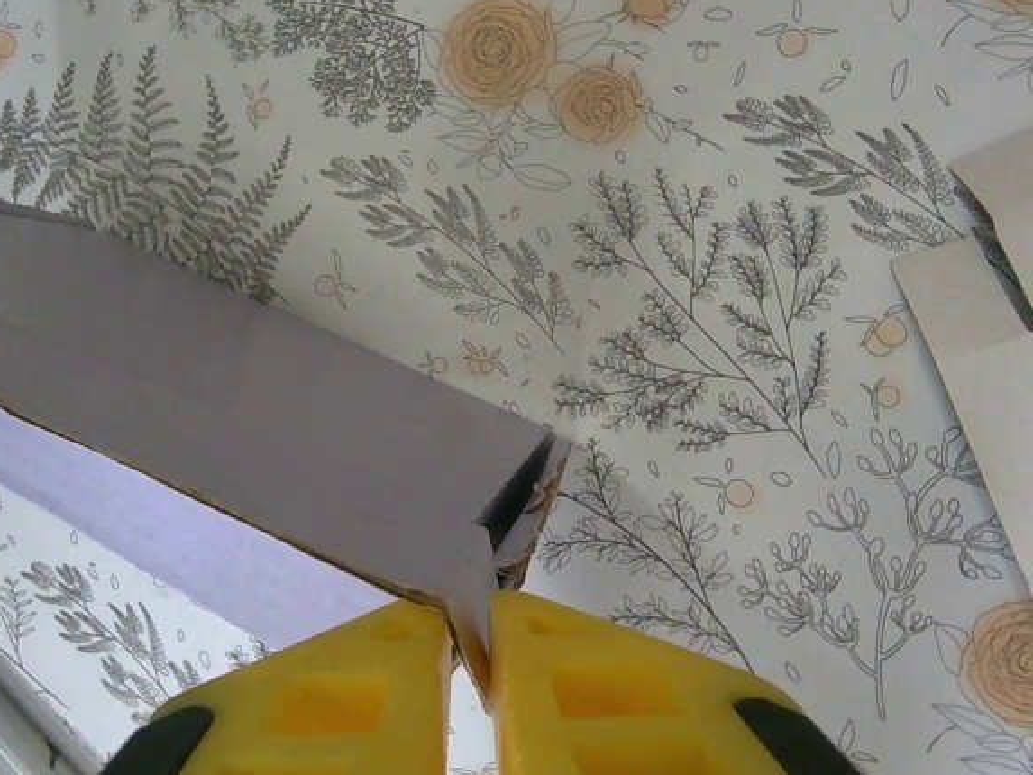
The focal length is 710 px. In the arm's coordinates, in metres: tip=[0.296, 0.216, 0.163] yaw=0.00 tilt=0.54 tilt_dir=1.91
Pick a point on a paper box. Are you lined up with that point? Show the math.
Paper box: at (970, 316)
Where the gripper would land: (550, 488)
Error right in the image ≈ 0.127 m
Error up in the image ≈ 0.052 m
Image right, in the arm's axes = (cos(yaw), sin(yaw)) = (cos(0.00), sin(0.00)) = (1.000, 0.000)
Image up, in the arm's axes = (-sin(yaw), cos(yaw)) = (0.000, 1.000)
Move = error right * image right + error up * image up = 0.127 * (1.000, 0.000) + 0.052 * (0.000, 1.000) = (0.127, 0.052) m
Goal = tip + move = (0.296, 0.216) + (0.127, 0.052) = (0.423, 0.268) m
Length of the move = sqrt(0.127^2 + 0.052^2) = 0.137 m
Lined up (within 0.02 m)? 0.137 >= 0.02, so no
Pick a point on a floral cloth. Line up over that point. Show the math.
Floral cloth: at (606, 175)
Where the gripper would land: (550, 488)
Error right in the image ≈ 0.023 m
Error up in the image ≈ 0.106 m
Image right, in the arm's axes = (cos(yaw), sin(yaw)) = (cos(0.00), sin(0.00)) = (1.000, 0.000)
Image up, in the arm's axes = (-sin(yaw), cos(yaw)) = (0.000, 1.000)
Move = error right * image right + error up * image up = 0.023 * (1.000, 0.000) + 0.106 * (0.000, 1.000) = (0.023, 0.106) m
Goal = tip + move = (0.296, 0.216) + (0.023, 0.106) = (0.319, 0.322) m
Length of the move = sqrt(0.023^2 + 0.106^2) = 0.108 m
Already lined up (within 0.02 m)? 0.108 >= 0.02, so no
